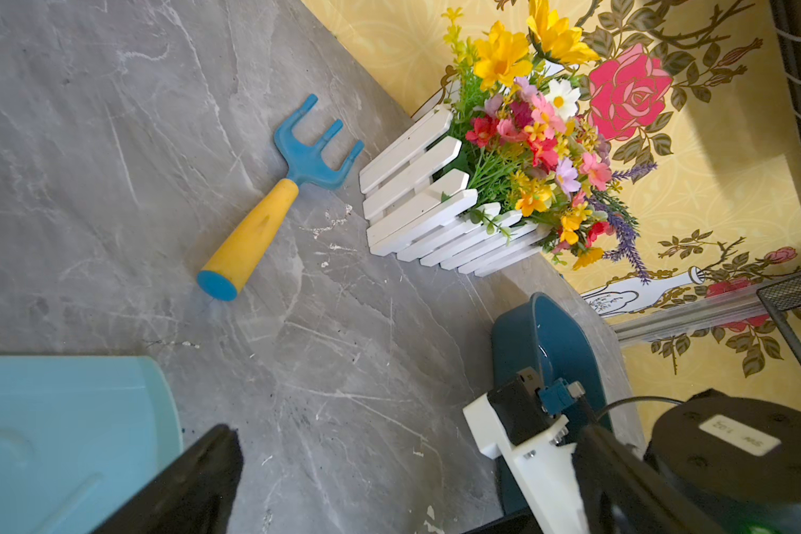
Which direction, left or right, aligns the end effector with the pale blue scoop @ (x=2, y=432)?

The pale blue scoop @ (x=2, y=432)? left.

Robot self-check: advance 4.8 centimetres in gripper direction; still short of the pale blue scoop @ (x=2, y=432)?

No

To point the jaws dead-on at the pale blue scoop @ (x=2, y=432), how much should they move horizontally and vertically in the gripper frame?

Move the gripper 16.2 centimetres to the left and 4.0 centimetres down.

